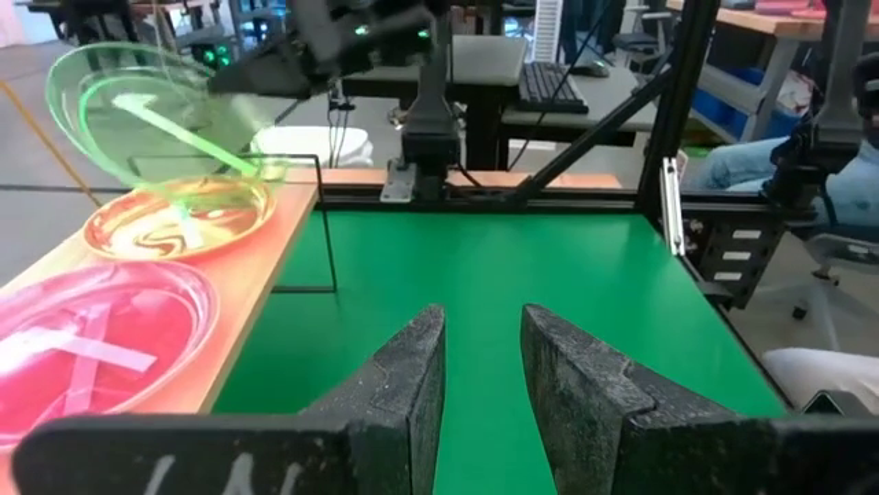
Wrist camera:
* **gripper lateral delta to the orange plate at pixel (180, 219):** Left 9.8 in.
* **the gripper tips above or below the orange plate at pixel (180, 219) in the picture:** Below.
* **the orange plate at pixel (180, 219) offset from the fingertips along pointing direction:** 11.4 in.
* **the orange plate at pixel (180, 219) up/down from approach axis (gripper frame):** Down 2.1 in.
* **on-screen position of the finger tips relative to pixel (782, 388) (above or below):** Above.
